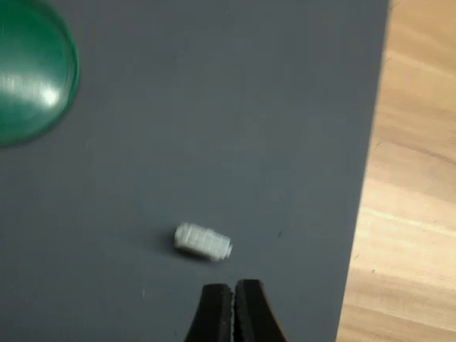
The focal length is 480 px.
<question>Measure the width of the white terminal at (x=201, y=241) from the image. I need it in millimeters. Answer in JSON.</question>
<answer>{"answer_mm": 14}</answer>
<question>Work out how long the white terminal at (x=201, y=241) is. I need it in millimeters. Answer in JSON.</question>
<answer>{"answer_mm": 30}</answer>
